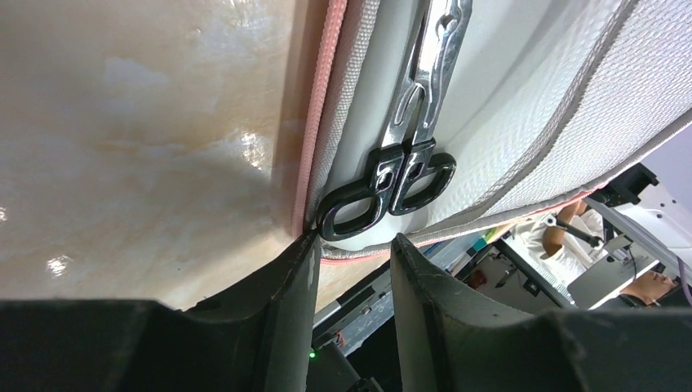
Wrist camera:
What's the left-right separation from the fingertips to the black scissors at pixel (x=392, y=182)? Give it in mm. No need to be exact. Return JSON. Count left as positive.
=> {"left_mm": -16}
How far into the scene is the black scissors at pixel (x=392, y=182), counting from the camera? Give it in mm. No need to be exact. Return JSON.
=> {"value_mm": 142}
